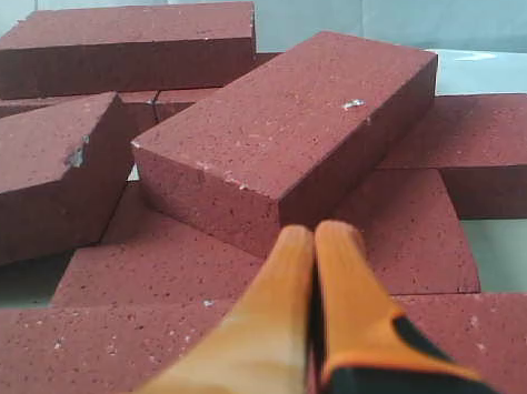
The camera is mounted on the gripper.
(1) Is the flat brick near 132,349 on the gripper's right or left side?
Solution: left
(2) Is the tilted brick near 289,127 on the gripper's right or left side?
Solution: left
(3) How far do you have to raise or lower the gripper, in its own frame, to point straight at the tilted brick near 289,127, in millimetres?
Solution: down 58mm
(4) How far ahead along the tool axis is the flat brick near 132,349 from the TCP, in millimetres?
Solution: about 113mm
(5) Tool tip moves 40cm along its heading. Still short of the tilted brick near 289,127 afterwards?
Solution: no
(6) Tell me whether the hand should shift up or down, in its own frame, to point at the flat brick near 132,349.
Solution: down
